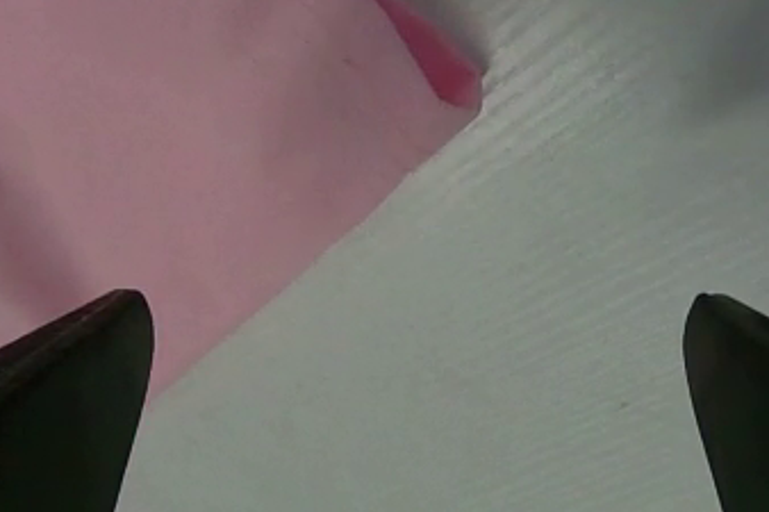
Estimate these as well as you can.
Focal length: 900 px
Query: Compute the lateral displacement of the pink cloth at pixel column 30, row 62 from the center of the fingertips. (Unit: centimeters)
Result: 7.9 to the left
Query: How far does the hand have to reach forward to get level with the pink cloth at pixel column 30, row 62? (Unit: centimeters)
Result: 6.0
